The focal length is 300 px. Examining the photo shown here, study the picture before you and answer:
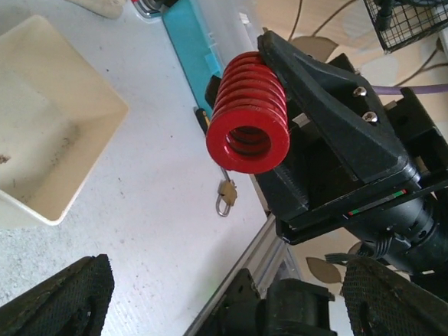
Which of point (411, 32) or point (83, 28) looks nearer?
point (83, 28)

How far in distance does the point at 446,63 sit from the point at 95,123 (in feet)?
1.774

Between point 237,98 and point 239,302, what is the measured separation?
14.79 inches

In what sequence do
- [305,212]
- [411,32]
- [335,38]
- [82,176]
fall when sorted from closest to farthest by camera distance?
[305,212]
[82,176]
[411,32]
[335,38]

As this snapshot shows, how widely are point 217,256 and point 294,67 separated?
0.394 meters

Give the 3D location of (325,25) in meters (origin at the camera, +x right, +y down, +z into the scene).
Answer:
(0.188, -0.265, 0.550)

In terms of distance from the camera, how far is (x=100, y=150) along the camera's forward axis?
0.264 meters

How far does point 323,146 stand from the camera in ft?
0.539

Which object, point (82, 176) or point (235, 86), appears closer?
point (235, 86)

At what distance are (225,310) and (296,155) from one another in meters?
0.327

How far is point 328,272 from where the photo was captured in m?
0.690

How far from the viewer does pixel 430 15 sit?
429 millimetres

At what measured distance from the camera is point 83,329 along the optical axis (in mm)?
81

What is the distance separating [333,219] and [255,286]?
0.389 meters

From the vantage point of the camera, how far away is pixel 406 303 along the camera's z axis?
62mm

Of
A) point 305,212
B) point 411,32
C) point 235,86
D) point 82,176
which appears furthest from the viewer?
point 411,32

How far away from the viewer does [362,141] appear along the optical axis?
12.3 centimetres

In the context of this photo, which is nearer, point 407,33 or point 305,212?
point 305,212

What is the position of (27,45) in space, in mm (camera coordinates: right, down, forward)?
(-174, -108, 265)

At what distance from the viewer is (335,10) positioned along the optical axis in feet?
1.754

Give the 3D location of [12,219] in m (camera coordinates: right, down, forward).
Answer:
(-0.157, 0.038, 0.220)

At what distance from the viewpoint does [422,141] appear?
14.3cm

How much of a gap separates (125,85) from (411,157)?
0.367 meters
